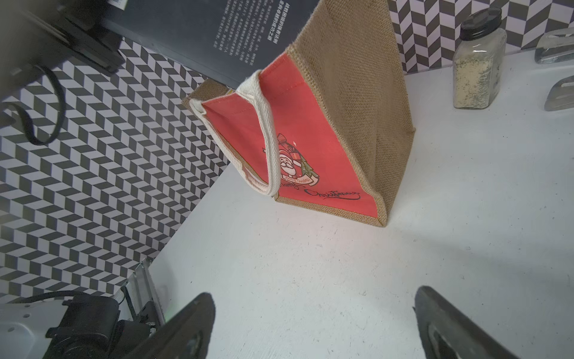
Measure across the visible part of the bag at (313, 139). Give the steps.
Real span ≈ 25.5 cm
Opposite edges: (249, 185), (403, 77)
Span in the image = √((403 − 249)² + (185 − 77)²) = 188 px
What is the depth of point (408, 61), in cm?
47.2
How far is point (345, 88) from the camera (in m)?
0.20
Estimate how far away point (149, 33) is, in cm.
18.7
